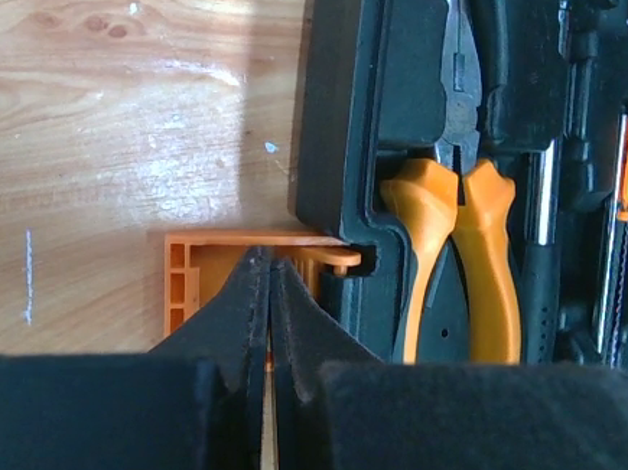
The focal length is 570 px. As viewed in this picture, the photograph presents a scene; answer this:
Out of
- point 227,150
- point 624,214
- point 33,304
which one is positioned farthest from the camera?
point 624,214

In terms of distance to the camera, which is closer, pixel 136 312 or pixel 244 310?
pixel 244 310

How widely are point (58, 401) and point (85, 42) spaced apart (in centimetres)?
11.6

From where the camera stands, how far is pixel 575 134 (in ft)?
0.609

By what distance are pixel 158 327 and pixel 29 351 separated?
0.032 metres

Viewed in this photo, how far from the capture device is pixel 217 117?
148 millimetres

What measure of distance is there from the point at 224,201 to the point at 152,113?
3.1cm

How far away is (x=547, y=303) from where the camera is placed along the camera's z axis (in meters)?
0.191

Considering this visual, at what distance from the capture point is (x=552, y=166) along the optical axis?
18.2 centimetres

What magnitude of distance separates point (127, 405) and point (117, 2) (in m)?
0.122

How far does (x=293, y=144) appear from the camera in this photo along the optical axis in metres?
0.161

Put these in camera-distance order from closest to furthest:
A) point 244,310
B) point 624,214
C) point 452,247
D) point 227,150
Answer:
1. point 244,310
2. point 227,150
3. point 452,247
4. point 624,214

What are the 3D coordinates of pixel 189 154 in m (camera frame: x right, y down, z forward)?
(-0.033, -0.021, 0.145)

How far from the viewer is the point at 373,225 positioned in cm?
14.4

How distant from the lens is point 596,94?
18.8 centimetres

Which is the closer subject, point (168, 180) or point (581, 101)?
point (168, 180)

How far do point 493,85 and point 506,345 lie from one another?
79 millimetres

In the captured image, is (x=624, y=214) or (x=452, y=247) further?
(x=624, y=214)

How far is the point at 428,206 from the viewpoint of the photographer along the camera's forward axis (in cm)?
15.9

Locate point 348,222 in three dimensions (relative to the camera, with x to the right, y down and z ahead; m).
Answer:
(0.008, -0.003, 0.140)

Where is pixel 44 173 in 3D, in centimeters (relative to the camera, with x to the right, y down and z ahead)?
(-6.3, -1.4, 12.6)

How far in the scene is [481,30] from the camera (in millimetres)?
163

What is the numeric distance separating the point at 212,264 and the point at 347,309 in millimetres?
36
